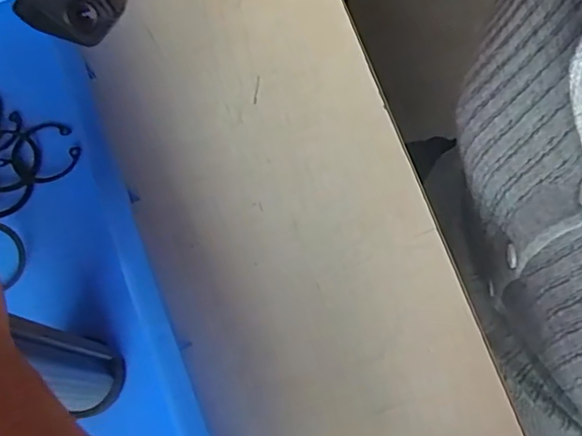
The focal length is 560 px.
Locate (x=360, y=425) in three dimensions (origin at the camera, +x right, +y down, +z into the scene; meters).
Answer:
(0.032, 0.095, 0.257)

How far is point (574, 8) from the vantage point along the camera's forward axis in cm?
20.0

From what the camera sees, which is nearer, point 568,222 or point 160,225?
point 568,222

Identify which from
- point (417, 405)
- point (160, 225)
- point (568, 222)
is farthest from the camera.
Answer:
point (160, 225)

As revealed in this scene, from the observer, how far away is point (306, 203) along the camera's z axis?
294 millimetres

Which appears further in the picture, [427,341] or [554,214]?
[427,341]

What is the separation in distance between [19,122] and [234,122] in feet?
0.390

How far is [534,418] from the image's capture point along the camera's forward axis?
350 mm

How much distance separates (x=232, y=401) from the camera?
0.257 meters

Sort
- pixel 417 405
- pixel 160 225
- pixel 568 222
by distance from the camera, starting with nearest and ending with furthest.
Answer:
pixel 568 222 < pixel 417 405 < pixel 160 225

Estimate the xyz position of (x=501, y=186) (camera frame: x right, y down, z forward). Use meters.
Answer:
(0.095, -0.014, 0.254)

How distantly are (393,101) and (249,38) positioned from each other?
68.4 cm

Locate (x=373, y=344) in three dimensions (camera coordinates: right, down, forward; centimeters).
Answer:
(4.0, 6.1, 27.0)

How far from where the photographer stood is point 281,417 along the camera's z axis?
0.845 feet

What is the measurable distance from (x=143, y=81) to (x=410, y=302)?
185mm

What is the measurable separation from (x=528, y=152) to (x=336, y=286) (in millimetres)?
108

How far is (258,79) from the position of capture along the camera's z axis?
316 mm

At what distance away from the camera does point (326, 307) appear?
0.276 meters

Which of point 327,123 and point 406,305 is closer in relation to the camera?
point 406,305

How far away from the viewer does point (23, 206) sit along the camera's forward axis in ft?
0.947

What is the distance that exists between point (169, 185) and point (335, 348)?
0.120 meters

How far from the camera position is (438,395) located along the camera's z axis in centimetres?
26.0
